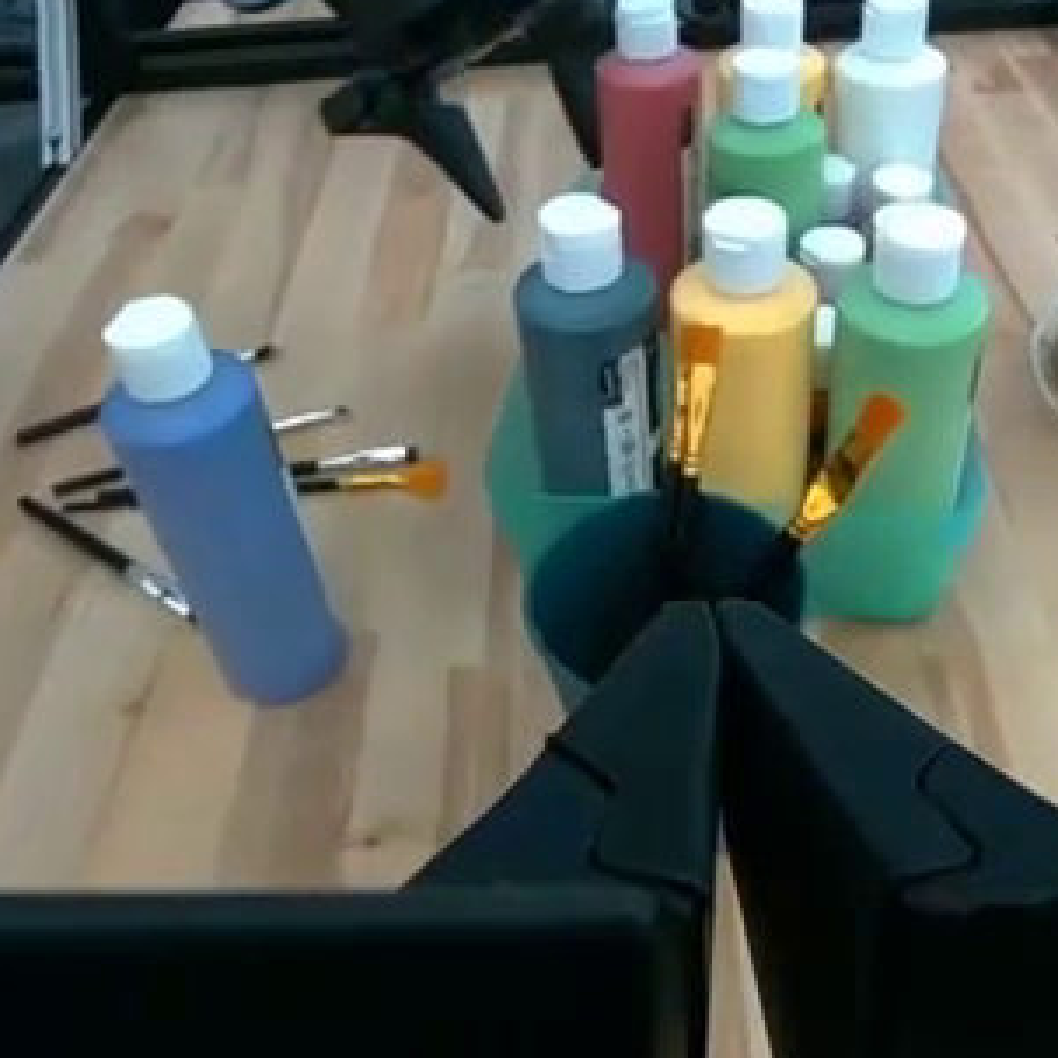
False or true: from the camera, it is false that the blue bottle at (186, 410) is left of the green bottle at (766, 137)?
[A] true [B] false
B
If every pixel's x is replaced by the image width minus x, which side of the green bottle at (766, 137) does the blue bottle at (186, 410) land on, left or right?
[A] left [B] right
B
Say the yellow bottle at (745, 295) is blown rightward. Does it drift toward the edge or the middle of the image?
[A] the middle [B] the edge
B
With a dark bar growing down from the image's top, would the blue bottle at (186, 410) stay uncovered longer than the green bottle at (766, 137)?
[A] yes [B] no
A
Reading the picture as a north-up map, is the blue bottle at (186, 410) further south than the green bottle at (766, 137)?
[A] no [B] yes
B
